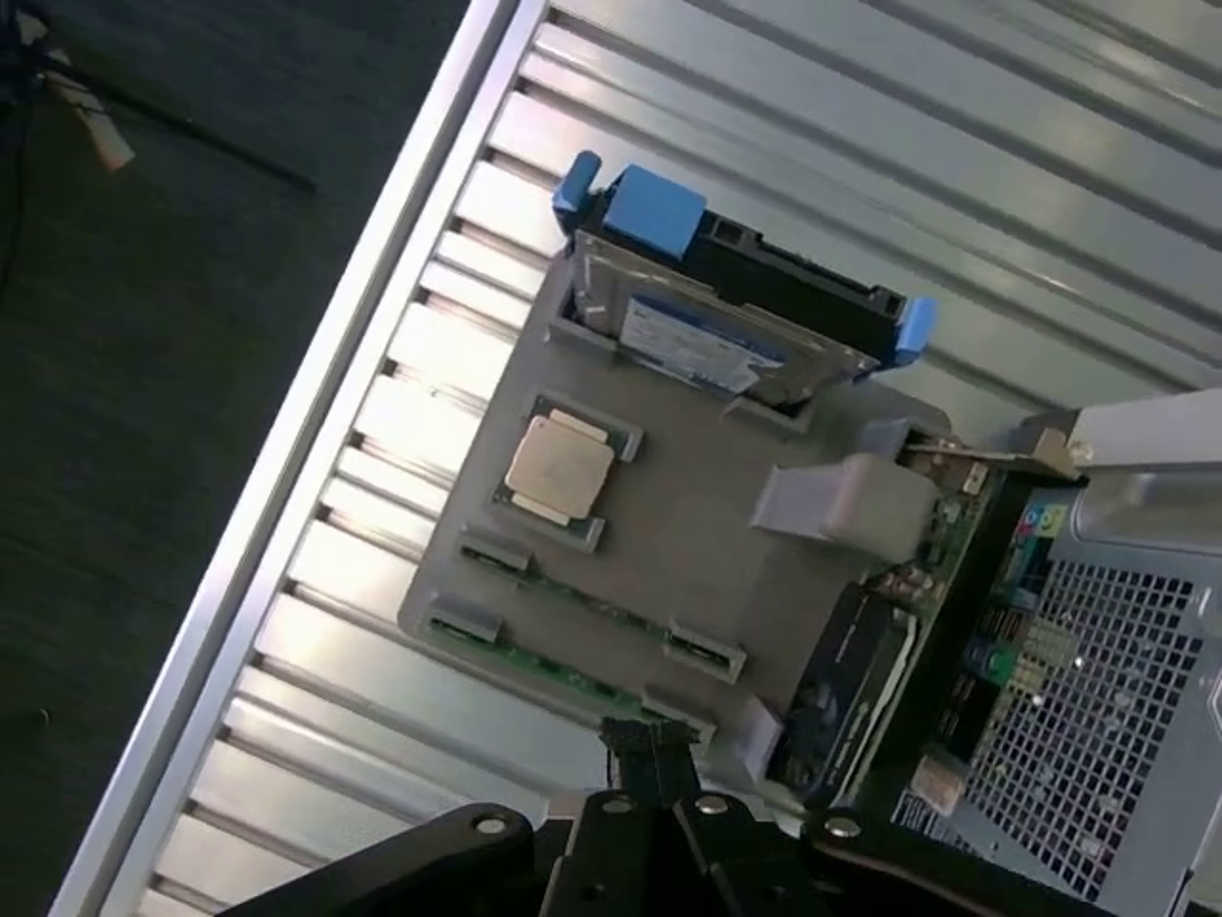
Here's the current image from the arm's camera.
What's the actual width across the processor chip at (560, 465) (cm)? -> 4.2 centimetres
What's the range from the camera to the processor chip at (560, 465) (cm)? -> 35.6 centimetres
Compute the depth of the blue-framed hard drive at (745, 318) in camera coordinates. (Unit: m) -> 0.233 metres
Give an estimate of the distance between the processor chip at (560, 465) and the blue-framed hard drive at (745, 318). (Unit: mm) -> 146 millimetres
